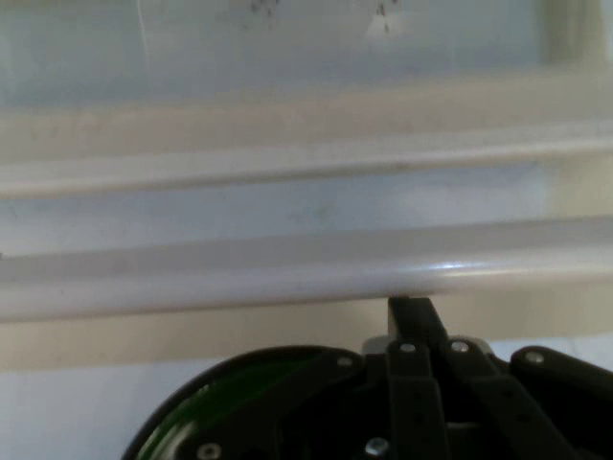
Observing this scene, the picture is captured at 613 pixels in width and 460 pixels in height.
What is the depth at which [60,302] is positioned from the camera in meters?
0.180

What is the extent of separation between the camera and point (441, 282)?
0.172 meters

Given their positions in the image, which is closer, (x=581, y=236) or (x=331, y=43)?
(x=581, y=236)

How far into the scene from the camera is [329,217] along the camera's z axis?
309mm

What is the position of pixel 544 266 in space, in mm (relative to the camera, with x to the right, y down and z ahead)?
(69, 11, 171)

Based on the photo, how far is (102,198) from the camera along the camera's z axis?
12.58 inches

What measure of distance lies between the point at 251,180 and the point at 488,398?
7.6 centimetres

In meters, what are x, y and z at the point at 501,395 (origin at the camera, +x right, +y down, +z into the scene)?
(0.037, 0.032, 0.111)

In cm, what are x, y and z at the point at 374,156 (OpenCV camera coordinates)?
(1.7, -1.8, 14.5)

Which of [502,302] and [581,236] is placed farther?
[502,302]

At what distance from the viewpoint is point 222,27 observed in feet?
1.122

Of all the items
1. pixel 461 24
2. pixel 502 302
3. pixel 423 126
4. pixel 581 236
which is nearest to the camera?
pixel 423 126

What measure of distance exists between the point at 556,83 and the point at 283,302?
0.099 m

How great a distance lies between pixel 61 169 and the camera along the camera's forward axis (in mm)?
153

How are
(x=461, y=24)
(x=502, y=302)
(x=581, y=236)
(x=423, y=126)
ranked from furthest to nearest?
(x=461, y=24)
(x=502, y=302)
(x=581, y=236)
(x=423, y=126)

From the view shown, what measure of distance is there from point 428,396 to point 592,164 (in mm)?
242

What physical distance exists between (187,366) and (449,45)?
8.87 inches

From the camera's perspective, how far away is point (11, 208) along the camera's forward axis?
0.321 meters

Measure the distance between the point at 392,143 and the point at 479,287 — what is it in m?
0.056

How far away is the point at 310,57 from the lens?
13.11 inches

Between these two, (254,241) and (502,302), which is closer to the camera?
(254,241)

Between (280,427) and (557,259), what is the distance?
102 millimetres

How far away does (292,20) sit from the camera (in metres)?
0.339
